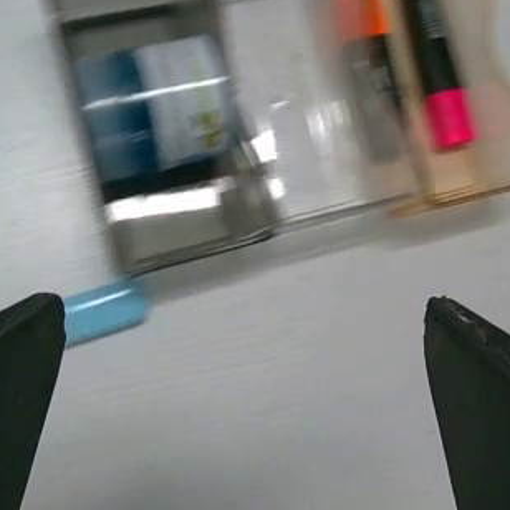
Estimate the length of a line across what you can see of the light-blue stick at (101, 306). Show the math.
Physical size ≈ 2.5 cm
Opposite edges: (96, 289), (110, 333)
Apparent size = √((110 - 96)² + (333 - 289)²) = 46 px
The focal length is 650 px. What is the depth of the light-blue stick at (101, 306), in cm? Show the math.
Distance = focal length × physical size / apparent size = 650 × 2.5 / 46 = 35.3 cm
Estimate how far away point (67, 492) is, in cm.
34.4
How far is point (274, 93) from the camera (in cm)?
39.6
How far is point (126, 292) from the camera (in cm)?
34.8
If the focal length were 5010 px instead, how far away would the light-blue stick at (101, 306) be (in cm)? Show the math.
Distance = focal length × physical size / apparent size = 5010 × 2.5 / 46 = 272.3 cm
